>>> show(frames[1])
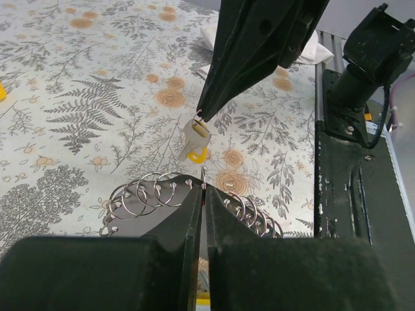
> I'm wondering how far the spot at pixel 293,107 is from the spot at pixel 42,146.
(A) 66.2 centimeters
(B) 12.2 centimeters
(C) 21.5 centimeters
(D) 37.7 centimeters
(D)
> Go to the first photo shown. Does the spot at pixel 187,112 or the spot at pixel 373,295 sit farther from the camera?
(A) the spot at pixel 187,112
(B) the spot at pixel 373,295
(A)
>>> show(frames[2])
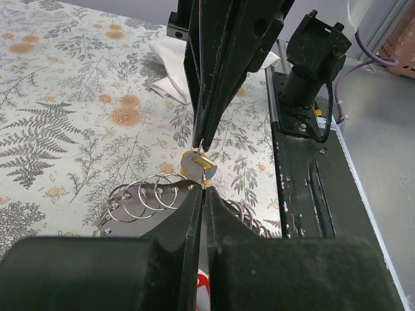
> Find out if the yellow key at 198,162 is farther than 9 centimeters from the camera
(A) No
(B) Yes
(B)
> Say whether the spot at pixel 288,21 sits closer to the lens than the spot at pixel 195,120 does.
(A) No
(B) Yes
(A)
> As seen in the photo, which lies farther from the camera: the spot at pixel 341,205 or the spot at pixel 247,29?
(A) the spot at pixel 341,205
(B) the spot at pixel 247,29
(A)
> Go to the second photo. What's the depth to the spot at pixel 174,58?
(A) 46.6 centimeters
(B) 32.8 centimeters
(A)
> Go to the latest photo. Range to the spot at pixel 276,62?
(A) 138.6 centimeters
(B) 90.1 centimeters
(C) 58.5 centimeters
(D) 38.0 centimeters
(C)
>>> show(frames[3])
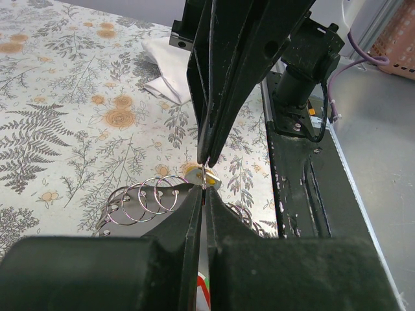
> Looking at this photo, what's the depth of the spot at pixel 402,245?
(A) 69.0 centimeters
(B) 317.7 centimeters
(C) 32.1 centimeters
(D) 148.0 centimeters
(C)
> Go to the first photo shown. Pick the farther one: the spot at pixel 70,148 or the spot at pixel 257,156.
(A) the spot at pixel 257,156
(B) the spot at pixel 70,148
(A)
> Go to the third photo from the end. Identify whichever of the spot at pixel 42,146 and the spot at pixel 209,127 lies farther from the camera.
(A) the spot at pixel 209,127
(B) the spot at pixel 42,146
(A)
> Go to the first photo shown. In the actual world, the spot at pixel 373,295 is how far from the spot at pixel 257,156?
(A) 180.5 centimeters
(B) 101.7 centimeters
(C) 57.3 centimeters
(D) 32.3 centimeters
(D)
